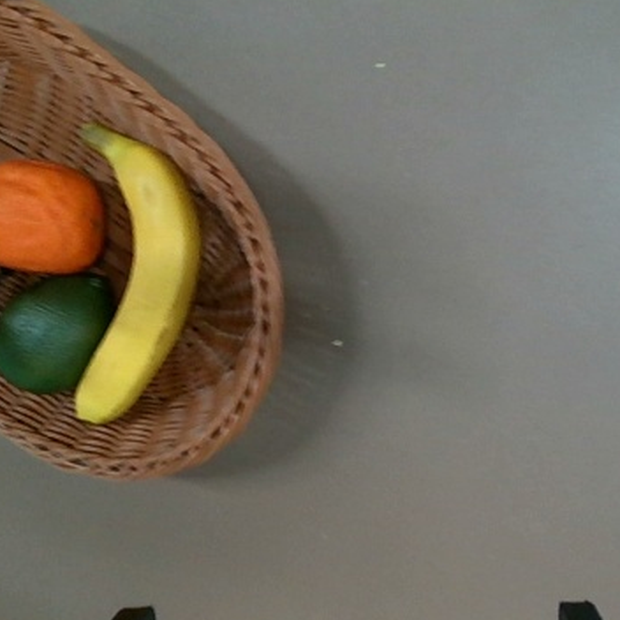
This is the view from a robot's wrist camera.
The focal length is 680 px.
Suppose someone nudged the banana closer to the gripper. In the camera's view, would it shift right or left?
Right
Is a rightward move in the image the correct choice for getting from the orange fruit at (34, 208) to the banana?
Yes
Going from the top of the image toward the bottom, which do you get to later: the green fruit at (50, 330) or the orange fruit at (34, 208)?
The green fruit
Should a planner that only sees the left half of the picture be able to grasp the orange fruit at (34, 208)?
Yes
